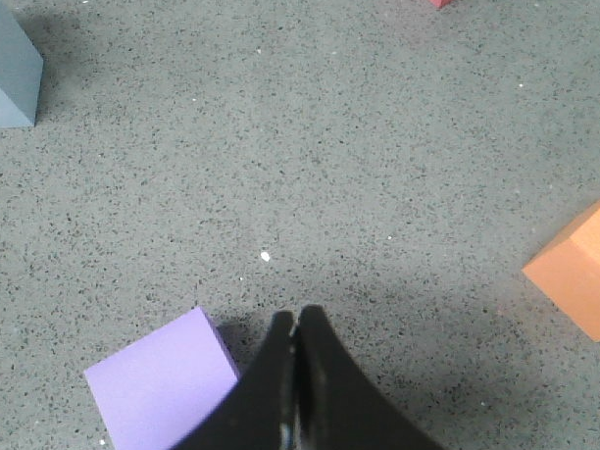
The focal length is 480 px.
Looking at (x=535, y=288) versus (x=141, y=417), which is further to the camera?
(x=535, y=288)

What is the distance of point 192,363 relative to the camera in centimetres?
23.3

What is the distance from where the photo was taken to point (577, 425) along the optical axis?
285mm

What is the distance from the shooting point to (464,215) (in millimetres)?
332

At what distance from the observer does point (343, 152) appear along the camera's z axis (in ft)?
1.14

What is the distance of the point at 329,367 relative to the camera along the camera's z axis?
0.286 ft

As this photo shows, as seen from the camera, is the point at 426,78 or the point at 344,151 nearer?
the point at 344,151

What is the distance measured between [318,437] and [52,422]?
0.26m

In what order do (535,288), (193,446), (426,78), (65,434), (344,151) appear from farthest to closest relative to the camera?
1. (426,78)
2. (344,151)
3. (535,288)
4. (65,434)
5. (193,446)

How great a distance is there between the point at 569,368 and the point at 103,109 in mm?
356

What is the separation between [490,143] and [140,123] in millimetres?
256

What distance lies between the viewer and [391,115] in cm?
36.0

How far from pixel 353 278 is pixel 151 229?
0.450 feet

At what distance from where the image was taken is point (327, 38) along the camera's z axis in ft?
1.26

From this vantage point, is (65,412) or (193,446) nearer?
(193,446)

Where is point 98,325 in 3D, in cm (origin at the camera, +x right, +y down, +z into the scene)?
(-12.3, 6.2, 29.8)

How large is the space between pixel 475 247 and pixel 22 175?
0.31 meters

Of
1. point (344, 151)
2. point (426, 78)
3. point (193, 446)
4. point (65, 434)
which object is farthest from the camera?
point (426, 78)

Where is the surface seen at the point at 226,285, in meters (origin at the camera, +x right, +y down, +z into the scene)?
(-0.047, 0.039, 0.309)

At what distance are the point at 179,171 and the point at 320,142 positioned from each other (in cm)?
10.2

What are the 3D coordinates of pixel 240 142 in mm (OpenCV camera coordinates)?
(-43, -60, 348)

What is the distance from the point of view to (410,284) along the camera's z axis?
0.31 m

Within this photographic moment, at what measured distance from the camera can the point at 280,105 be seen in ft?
1.18
